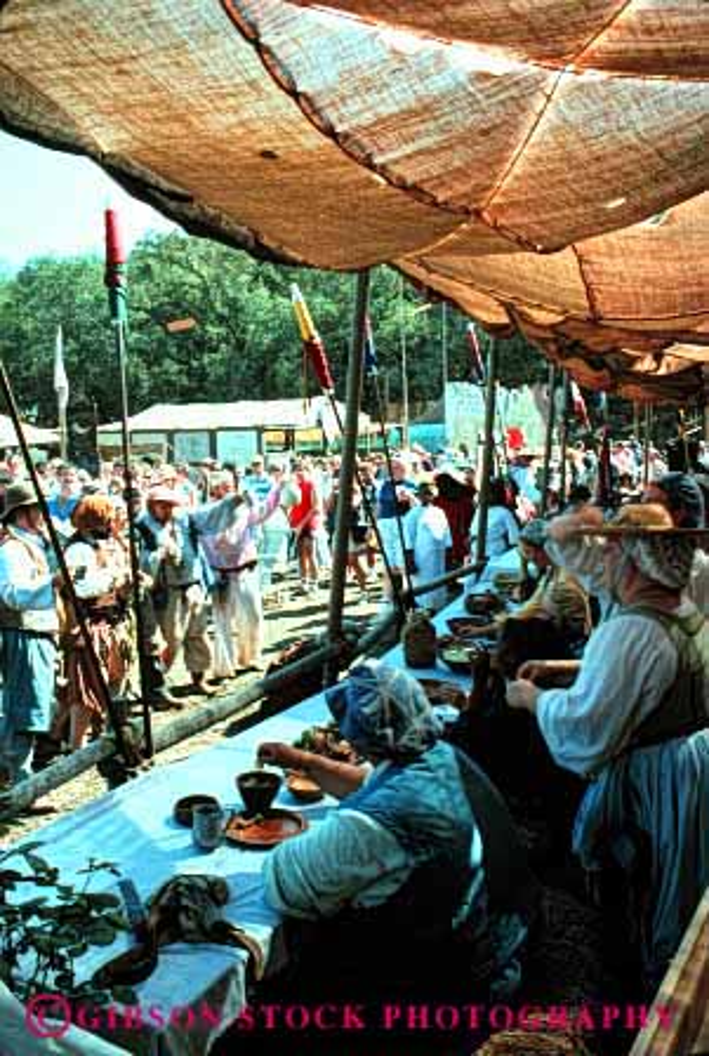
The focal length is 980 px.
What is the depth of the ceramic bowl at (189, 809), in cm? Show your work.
Edges: (175, 824), (211, 795)
Physical size ≈ 15.5 cm
Size in pixels = √((211 − 175)² + (824 − 795)²) = 46 px
Distance = focal length × physical size ÷ size in pixels = 980 × 15.5 ÷ 46 = 330.2 cm
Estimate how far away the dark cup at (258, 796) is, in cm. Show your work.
Edges: (258, 769), (257, 816)
Physical size ≈ 15.8 cm
Size in pixels = √((258 − 257)² + (816 − 769)²) = 47 px
Distance = focal length × physical size ÷ size in pixels = 980 × 15.8 ÷ 47 = 329.4 cm
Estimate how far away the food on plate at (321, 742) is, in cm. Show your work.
Edges: (294, 740), (357, 756)
Physical size ≈ 25.5 cm
Size in pixels = √((357 − 294)² + (756 − 740)²) = 65 px
Distance = focal length × physical size ÷ size in pixels = 980 × 25.5 ÷ 65 = 384.5 cm
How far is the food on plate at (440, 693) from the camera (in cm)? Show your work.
Edges: (424, 690), (468, 698)
Physical size ≈ 21.7 cm
Size in pixels = √((468 − 424)² + (698 − 690)²) = 45 px
Distance = focal length × physical size ÷ size in pixels = 980 × 21.7 ÷ 45 = 472.6 cm
